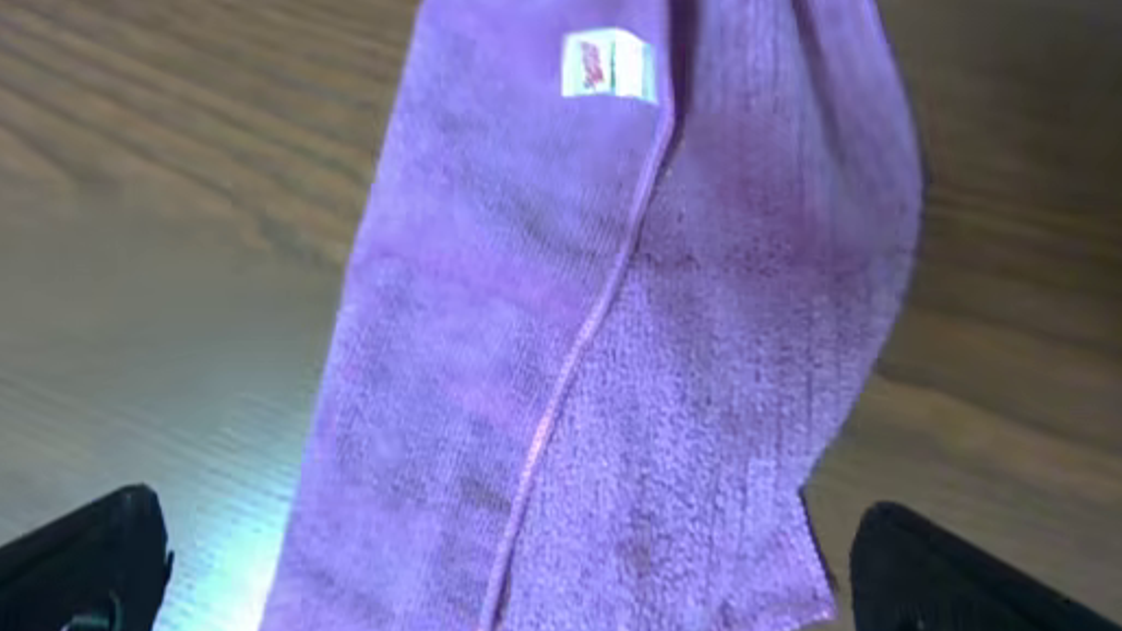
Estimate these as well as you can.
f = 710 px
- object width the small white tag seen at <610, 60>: 0.032 m
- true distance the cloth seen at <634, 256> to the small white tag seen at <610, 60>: 0.071 m
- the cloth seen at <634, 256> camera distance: 0.244 m
